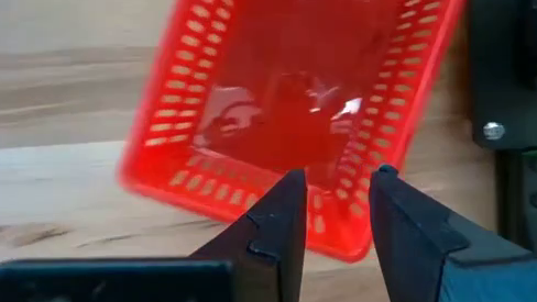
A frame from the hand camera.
gap fingertips the red basket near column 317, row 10 (metres):
0.127
